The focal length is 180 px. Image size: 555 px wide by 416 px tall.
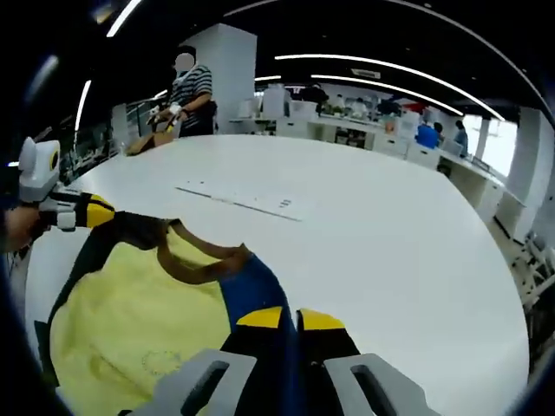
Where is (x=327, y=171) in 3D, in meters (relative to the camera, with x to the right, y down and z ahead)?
(0.100, -0.125, 0.433)

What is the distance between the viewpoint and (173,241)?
0.661 feet

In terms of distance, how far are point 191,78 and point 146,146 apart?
0.675 meters

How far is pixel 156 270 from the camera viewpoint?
0.543 ft

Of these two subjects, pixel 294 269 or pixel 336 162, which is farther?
pixel 336 162

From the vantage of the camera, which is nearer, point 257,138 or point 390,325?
point 390,325

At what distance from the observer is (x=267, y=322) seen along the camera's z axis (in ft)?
0.280

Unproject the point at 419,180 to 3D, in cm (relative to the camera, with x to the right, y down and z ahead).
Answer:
(40.7, -12.7, 44.7)

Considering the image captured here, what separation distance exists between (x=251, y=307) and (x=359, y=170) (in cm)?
44.9

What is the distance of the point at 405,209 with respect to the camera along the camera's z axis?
30.1 cm

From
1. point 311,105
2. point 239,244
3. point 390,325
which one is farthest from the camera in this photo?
point 311,105

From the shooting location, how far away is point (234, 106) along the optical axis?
2312 millimetres

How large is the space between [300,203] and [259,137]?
2.164ft

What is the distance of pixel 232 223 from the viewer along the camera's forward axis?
252mm

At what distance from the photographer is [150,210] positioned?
27.8cm

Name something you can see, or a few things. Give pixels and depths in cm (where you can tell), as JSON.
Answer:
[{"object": "garment", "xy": [130, 312]}, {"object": "strip", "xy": [267, 212], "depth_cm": 27.6}]

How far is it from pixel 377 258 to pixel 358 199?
0.149 meters

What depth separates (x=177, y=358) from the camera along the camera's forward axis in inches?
3.78
